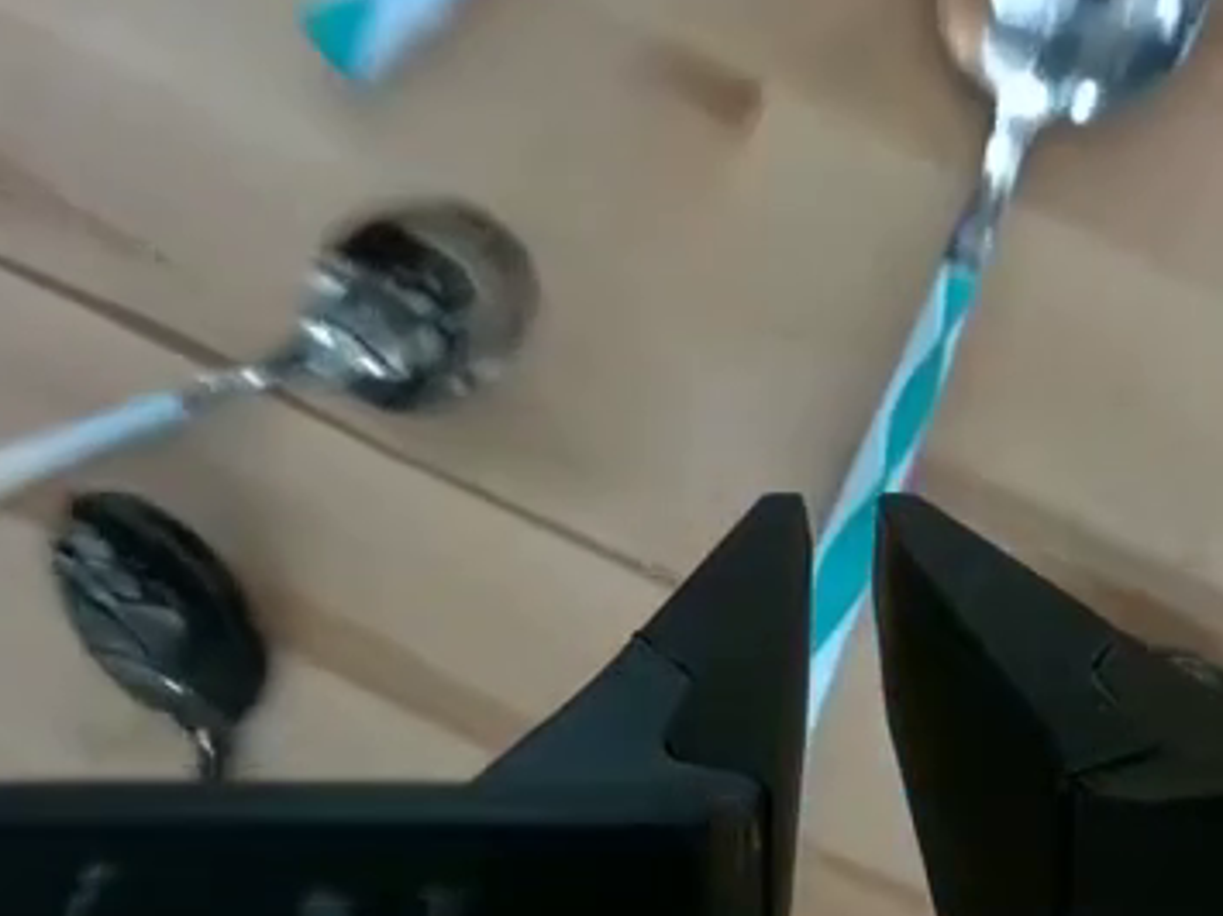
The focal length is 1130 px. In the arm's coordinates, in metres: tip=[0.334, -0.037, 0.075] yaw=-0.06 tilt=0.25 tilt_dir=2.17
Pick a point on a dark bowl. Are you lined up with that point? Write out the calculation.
Dark bowl: pixel (160, 607)
Spot straight below the gripper: (892, 389)
Gap right in the image ≈ -0.123 m
Gap up in the image ≈ -0.038 m
Image right, in the arm's axes = (cos(yaw), sin(yaw)) = (cos(-0.06), sin(-0.06)) = (0.998, -0.060)
Image up, in the arm's axes = (-sin(yaw), cos(yaw)) = (0.060, 0.998)
Move = gap right × image right + gap up × image up = -0.123 × (0.998, -0.060) + (-0.038) × (0.060, 0.998) = (-0.125, -0.031) m
New position = tip + move = (0.334, -0.037) + (-0.125, -0.031) = (0.209, -0.068) m
Length of the move = √((-0.125)² + (-0.031)²) = 0.129 m
Lined up (within 0.02 m)? 0.129 ≥ 0.02, so no
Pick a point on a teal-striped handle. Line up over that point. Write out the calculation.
Teal-striped handle: pixel (890, 452)
Spot straight below the gripper: (892, 389)
Gap right in the image ≈ 0.001 m
Gap up in the image ≈ -0.011 m
Image right, in the arm's axes = (cos(yaw), sin(yaw)) = (cos(-0.06), sin(-0.06)) = (0.998, -0.060)
Image up, in the arm's axes = (-sin(yaw), cos(yaw)) = (0.060, 0.998)
Move = gap right × image right + gap up × image up = 0.001 × (0.998, -0.060) + (-0.011) × (0.060, 0.998) = (0.000, -0.011) m
New position = tip + move = (0.334, -0.037) + (0.000, -0.011) = (0.334, -0.048) m
Length of the move = √(0.000² + (-0.011)²) = 0.011 m
Lined up before moving (within 0.02 m)? 0.011 < 0.02, so yes
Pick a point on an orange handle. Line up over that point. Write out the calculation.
Orange handle: pixel (177, 404)
Spot straight below the gripper: (892, 389)
Gap right in the image ≈ -0.129 m
Gap up in the image ≈ -0.006 m
Image right, in the arm's axes = (cos(yaw), sin(yaw)) = (cos(-0.06), sin(-0.06)) = (0.998, -0.060)
Image up, in the arm's axes = (-sin(yaw), cos(yaw)) = (0.060, 0.998)
Move = gap right × image right + gap up × image up = -0.129 × (0.998, -0.060) + (-0.006) × (0.060, 0.998) = (-0.129, 0.002) m
New position = tip + move = (0.334, -0.037) + (-0.129, 0.002) = (0.205, -0.035) m
Length of the move = √((-0.129)² + 0.002²) = 0.129 m
Lined up before moving (within 0.02 m)? 0.129 ≥ 0.02, so no
